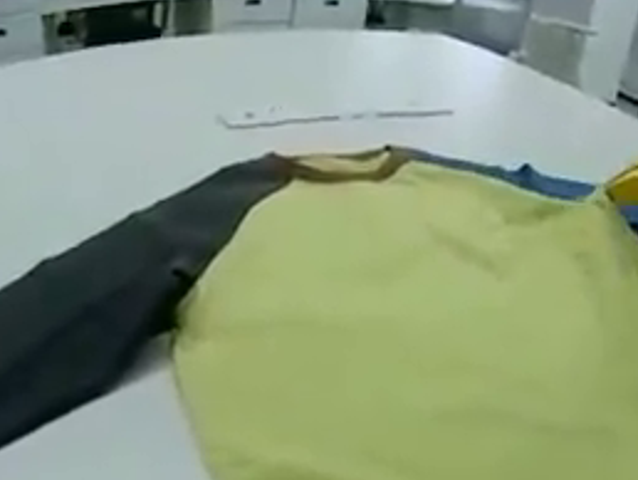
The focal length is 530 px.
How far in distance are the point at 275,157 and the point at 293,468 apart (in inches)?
12.21

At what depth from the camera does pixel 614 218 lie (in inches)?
15.45

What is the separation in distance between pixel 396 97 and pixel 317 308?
0.47 meters

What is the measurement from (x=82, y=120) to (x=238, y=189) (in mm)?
304

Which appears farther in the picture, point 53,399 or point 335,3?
point 335,3

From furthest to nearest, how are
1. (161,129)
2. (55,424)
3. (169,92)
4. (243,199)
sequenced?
(169,92) > (161,129) > (243,199) > (55,424)

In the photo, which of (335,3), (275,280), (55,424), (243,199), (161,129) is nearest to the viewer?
(55,424)

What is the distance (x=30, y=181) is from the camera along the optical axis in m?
0.44

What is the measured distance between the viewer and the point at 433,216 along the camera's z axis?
1.298ft

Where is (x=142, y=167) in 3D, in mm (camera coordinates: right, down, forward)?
(-164, -70, 463)

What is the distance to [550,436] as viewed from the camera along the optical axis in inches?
8.66

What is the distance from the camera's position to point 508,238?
0.38 m

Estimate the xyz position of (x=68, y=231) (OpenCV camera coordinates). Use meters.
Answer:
(-0.191, -0.012, 0.366)

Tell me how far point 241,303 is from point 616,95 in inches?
187.70

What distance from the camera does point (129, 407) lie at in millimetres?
230

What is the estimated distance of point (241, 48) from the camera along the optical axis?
0.92m

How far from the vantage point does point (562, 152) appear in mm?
582

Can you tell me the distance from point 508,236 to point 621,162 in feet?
1.08

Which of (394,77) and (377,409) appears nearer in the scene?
(377,409)

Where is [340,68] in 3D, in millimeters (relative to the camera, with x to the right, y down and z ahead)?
(29, -279, 815)

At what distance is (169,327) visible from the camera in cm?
28.0

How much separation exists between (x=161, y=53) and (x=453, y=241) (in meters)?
0.74

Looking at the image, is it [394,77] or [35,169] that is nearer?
[35,169]
